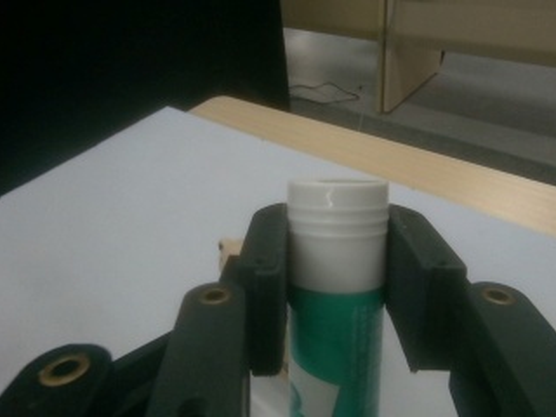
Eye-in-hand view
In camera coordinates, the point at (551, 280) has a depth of 27 centimetres.
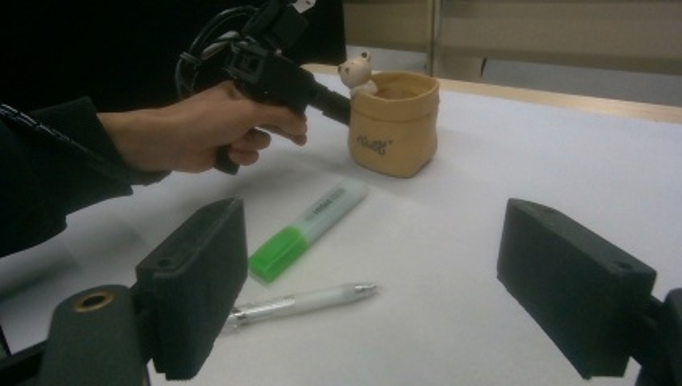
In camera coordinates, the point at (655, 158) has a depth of 30 centimetres.
